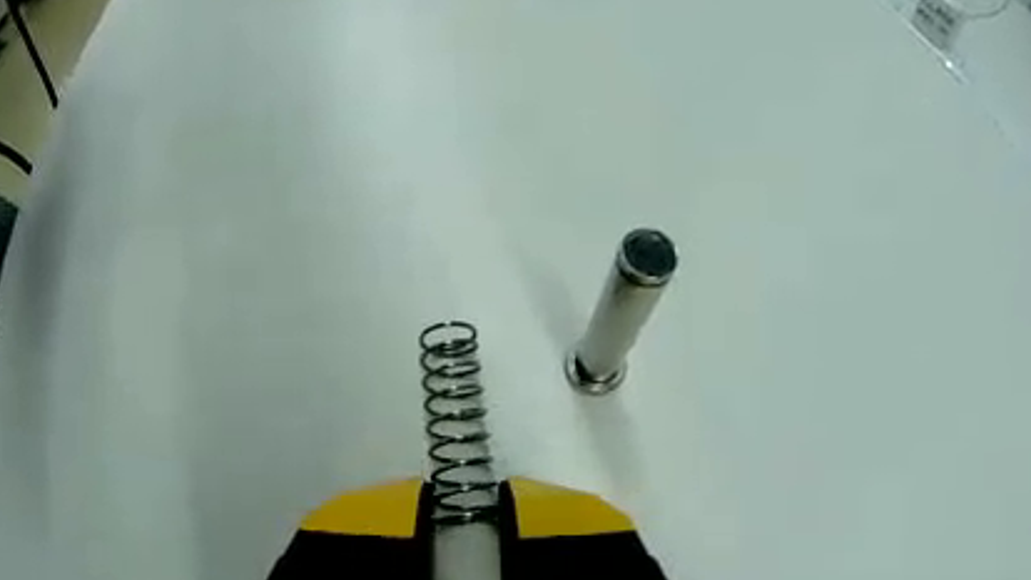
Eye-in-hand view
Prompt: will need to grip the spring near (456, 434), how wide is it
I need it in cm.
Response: 1.5

